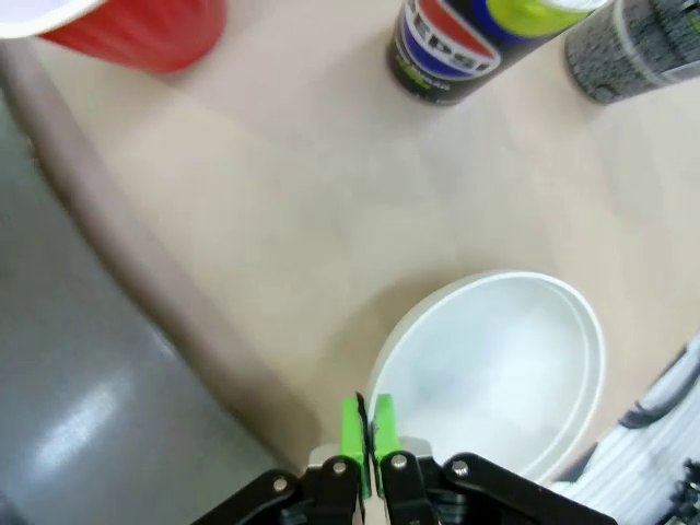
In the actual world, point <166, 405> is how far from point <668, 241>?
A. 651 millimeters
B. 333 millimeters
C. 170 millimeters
B. 333 millimeters
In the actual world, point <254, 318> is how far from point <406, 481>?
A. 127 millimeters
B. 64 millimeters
A. 127 millimeters
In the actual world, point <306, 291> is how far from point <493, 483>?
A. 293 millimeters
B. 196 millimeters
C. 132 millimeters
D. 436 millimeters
C. 132 millimeters
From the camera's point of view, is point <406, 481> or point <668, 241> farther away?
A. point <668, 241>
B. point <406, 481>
A. point <668, 241>
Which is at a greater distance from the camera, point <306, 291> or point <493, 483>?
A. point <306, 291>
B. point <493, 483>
A. point <306, 291>
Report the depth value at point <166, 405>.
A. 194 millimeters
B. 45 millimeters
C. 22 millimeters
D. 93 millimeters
A. 194 millimeters
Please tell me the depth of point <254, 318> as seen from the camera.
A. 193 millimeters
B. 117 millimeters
A. 193 millimeters
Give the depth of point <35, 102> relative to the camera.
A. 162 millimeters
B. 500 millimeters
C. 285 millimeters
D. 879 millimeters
A. 162 millimeters
